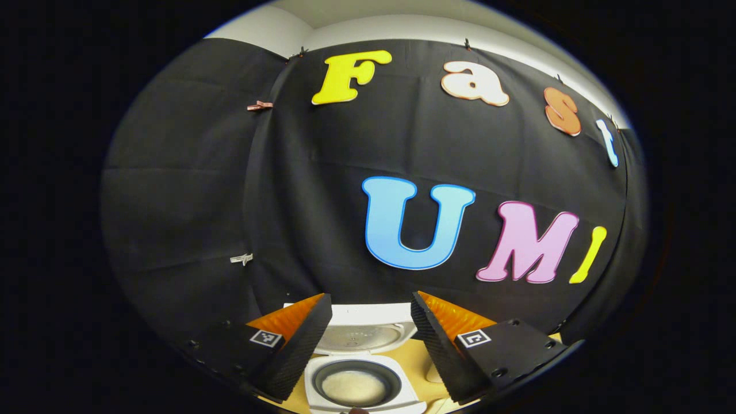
**Estimate depth: point (485, 240). (Unit: inches)**
18.0 inches

**Along the viewing direction, how far away is point (294, 232)? (Unit: inches)**
24.8 inches

**How far back from the lens is point (334, 176)? (Unit: inches)**
23.1 inches

